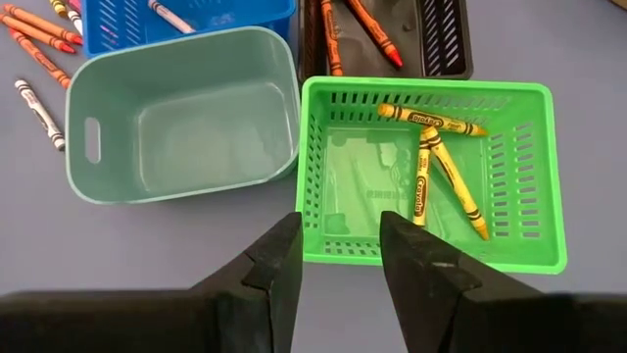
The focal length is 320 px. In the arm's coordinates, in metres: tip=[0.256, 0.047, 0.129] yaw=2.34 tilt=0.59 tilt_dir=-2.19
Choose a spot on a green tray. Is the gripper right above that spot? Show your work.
Green tray: pixel (530, 176)
Where the gripper would land: (347, 238)
Offset right in the picture ≈ 0.116 m
Offset up in the picture ≈ 0.037 m
Picture right, in the arm's axes = (cos(yaw), sin(yaw)) = (cos(2.34), sin(2.34)) = (-0.696, 0.718)
Picture up, in the arm's axes = (-sin(yaw), cos(yaw)) = (-0.718, -0.696)
Move = offset right × picture right + offset up × picture up = 0.116 × (-0.696, 0.718) + 0.037 × (-0.718, -0.696) = (-0.107, 0.058) m
New position = tip + move = (0.256, 0.047) + (-0.107, 0.058) = (0.149, 0.105) m
Length of the move = √((-0.107)² + 0.058²) = 0.122 m
Lined up (within 0.02 m)? 0.122 ≥ 0.02, so no
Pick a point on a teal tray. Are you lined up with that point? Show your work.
Teal tray: pixel (176, 117)
Where the gripper would land: (347, 238)
Offset right in the picture ≈ -0.140 m
Offset up in the picture ≈ 0.099 m
Picture right, in the arm's axes = (cos(yaw), sin(yaw)) = (cos(2.34), sin(2.34)) = (-0.696, 0.718)
Picture up, in the arm's axes = (-sin(yaw), cos(yaw)) = (-0.718, -0.696)
Move = offset right × picture right + offset up × picture up = -0.140 × (-0.696, 0.718) + 0.099 × (-0.718, -0.696) = (0.026, -0.169) m
New position = tip + move = (0.256, 0.047) + (0.026, -0.169) = (0.282, -0.122) m
Length of the move = √(0.026² + (-0.169)²) = 0.171 m
Lined up (within 0.02 m)? 0.171 ≥ 0.02, so no
